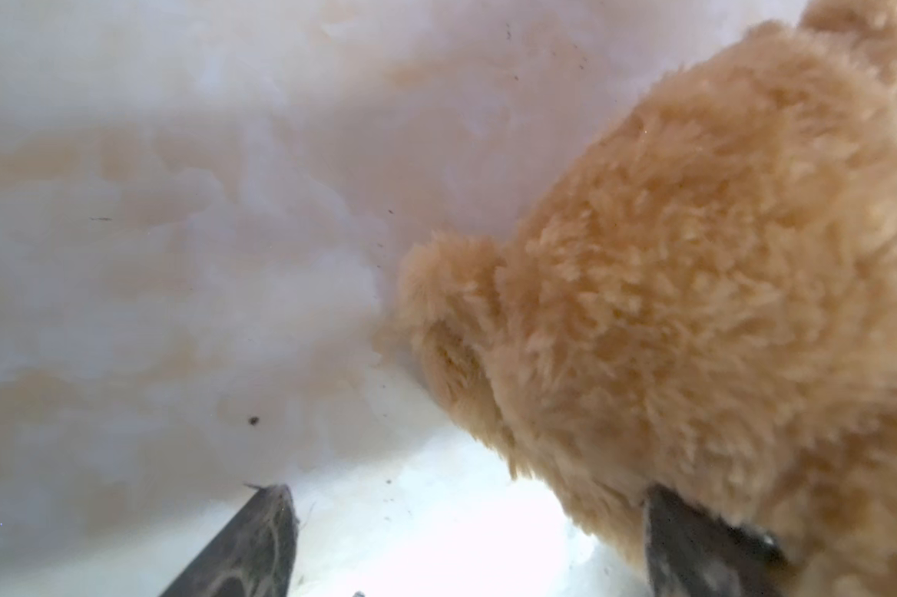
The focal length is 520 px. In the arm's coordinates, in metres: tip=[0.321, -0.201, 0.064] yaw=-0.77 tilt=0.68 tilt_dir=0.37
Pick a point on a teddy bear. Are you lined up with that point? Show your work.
Teddy bear: pixel (776, 318)
Where the gripper would land, going straight down: (399, 449)
Gap right in the picture ≈ 0.042 m
Gap up in the picture ≈ 0.035 m
Picture right, in the arm's axes = (cos(yaw), sin(yaw)) = (cos(-0.77), sin(-0.77)) = (0.718, -0.696)
Picture up, in the arm's axes = (-sin(yaw), cos(yaw)) = (0.696, 0.718)
Move = gap right × picture right + gap up × picture up = 0.042 × (0.718, -0.696) + 0.035 × (0.696, 0.718) = (0.055, -0.004) m
Target = tip + move = (0.321, -0.201) + (0.055, -0.004) = (0.376, -0.205) m
Length of the move = √(0.055² + (-0.004)²) = 0.055 m
Lined up (within 0.02 m)? 0.055 ≥ 0.02, so no
